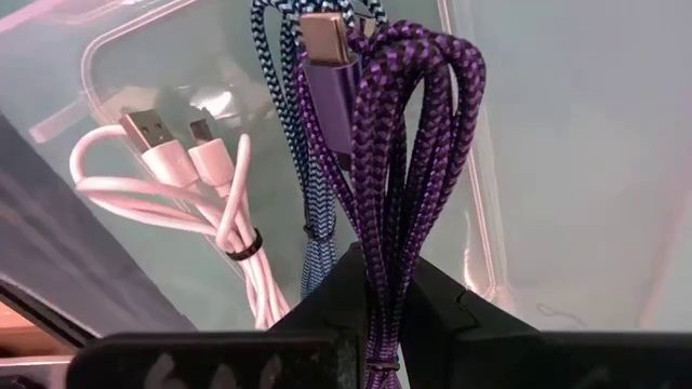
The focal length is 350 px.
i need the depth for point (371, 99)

About 6.1 cm.

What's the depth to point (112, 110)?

About 11.9 cm.

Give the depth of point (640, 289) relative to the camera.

About 16.5 cm.

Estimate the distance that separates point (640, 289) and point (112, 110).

About 23.6 cm.

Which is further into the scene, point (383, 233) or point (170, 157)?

Point (170, 157).

